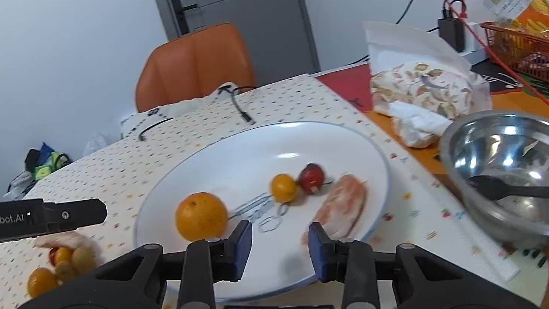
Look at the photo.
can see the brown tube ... no
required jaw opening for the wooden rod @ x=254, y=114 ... no wooden rod in view
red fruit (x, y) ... x=311, y=175
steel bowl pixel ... x=513, y=153
